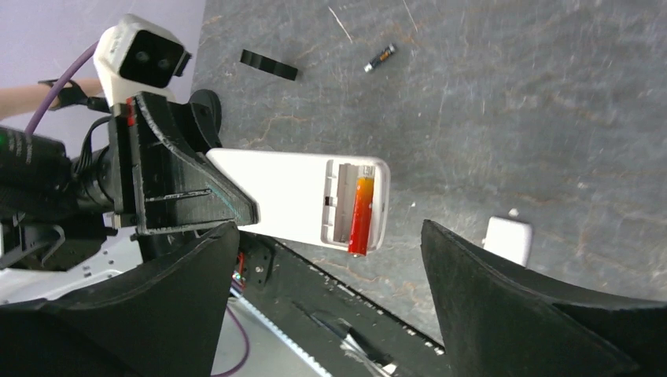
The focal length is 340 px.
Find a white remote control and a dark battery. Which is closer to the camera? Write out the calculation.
White remote control: pixel (283, 196), depth ≈ 20.9 cm
Dark battery: pixel (381, 57), depth ≈ 39.0 cm
Depths: 20.9 < 39.0
Closer to the camera: white remote control
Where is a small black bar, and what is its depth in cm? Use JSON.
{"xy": [269, 65], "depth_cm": 44.5}
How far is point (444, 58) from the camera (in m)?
0.347
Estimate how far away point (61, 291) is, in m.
0.415
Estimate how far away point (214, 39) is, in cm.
63.6
